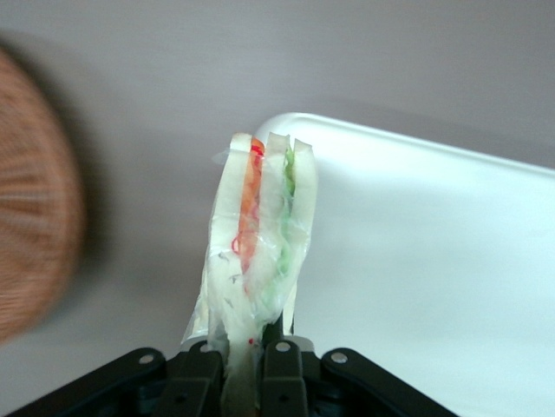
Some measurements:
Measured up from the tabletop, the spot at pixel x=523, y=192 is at 0 centimetres.
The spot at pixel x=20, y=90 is 5 centimetres above the tabletop.
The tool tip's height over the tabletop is 15 centimetres.
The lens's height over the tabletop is 29 centimetres.
